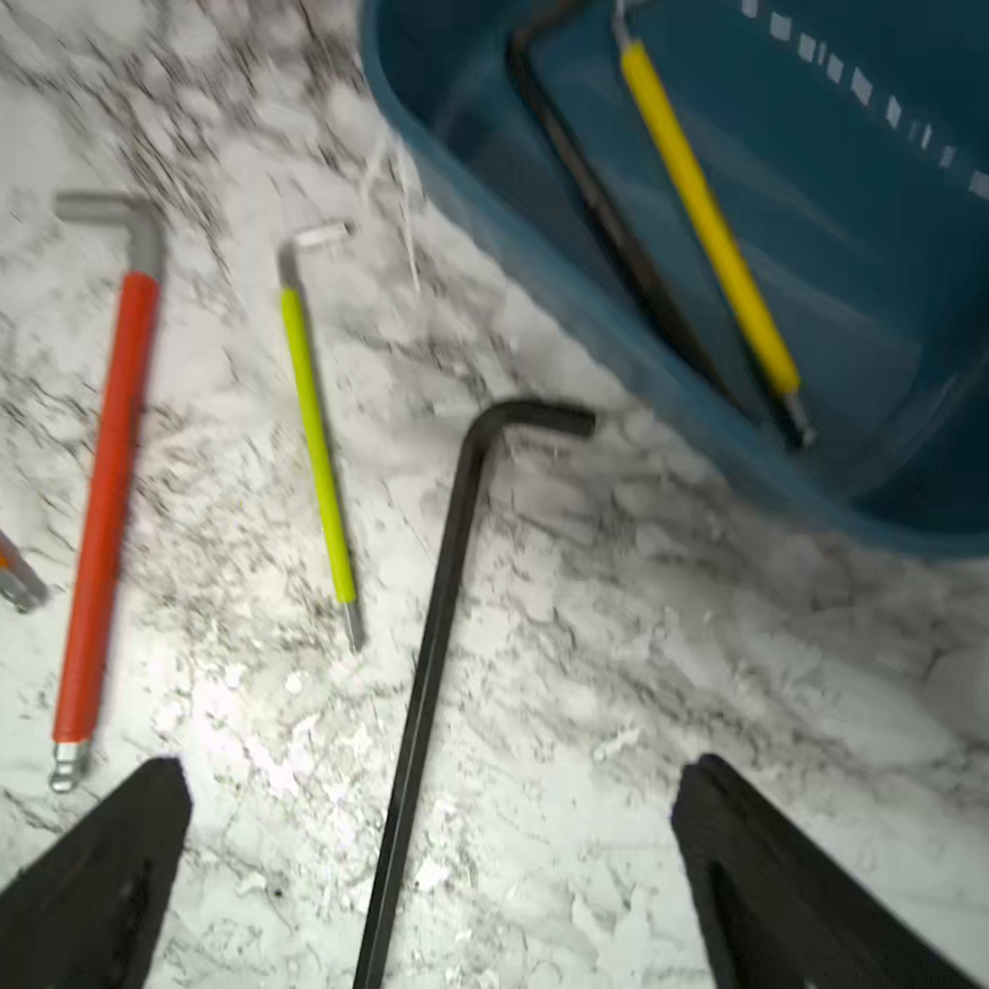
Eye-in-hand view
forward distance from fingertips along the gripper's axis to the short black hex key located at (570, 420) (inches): 5.5
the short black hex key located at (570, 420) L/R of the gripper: right
